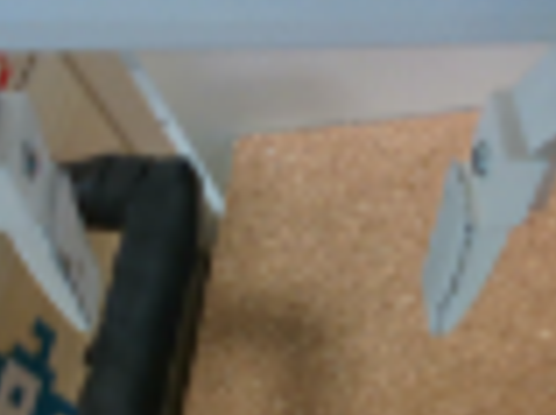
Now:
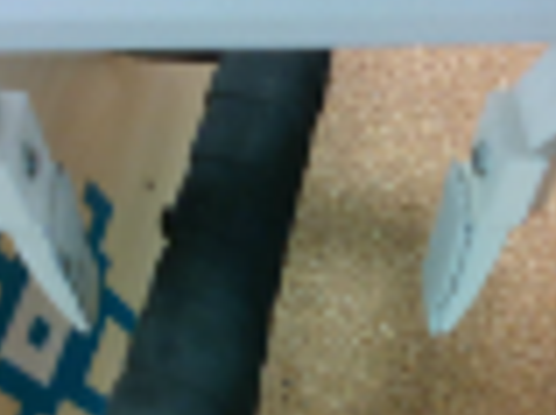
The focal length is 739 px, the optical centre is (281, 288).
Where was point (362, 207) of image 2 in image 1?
[259, 306]
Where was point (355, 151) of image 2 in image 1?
[253, 261]
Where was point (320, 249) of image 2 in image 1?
[228, 341]
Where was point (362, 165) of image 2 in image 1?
[259, 272]
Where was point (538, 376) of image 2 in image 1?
out of view
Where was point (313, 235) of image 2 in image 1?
[222, 330]
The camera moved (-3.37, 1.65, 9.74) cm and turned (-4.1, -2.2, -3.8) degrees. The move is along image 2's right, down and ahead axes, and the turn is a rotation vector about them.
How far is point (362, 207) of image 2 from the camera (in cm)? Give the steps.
Match in image 1: (259, 306)
Lens distortion: small
Without the rotation = (259, 306) rotated by (4.1, 2.2, 3.8) degrees = (288, 253)
Disparity in x = 288 - 362 = -74 px
Pixels from centre = 288 - 281 = 7 px
Depth = (focal length * move right - pixels from centre * move ahead) / disparity = (739 * (-3.37) - 7 * 9.74) / (-74) = (-2490.43 - 68.18) / (-74) = -2558.61 / (-74) = 34.6 cm
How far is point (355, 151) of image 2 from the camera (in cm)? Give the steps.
Match in image 1: (253, 261)
Lens distortion: small
Without the rotation = (253, 261) rotated by (4.1, 2.2, 3.8) degrees = (285, 207)
Disparity in x = 285 - 355 = -70 px
Pixels from centre = 285 - 281 = 4 px
Depth = (focal length * move right - pixels from centre * move ahead) / disparity = (739 * (-3.37) - 4 * 9.74) / (-70) = (-2490.43 - 38.96) / (-70) = -2529.39 / (-70) = 36.1 cm
